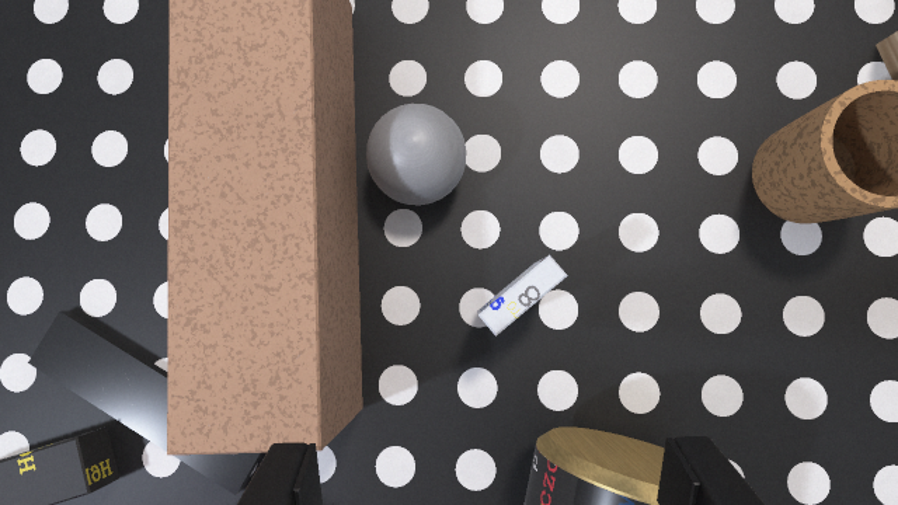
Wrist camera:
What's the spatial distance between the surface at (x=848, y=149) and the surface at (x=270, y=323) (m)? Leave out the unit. 0.253
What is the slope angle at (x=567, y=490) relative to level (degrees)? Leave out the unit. 50
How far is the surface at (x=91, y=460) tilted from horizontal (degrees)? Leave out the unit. 90
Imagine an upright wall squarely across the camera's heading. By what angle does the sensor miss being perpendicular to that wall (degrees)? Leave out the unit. 5
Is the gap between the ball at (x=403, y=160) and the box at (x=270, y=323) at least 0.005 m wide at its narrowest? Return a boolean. True
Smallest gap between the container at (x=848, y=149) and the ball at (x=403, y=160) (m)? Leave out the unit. 0.129
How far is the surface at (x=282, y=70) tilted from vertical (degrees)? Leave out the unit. 90
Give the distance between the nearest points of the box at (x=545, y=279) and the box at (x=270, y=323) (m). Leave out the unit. 0.054
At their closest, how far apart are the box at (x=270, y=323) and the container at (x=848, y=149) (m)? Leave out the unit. 0.181
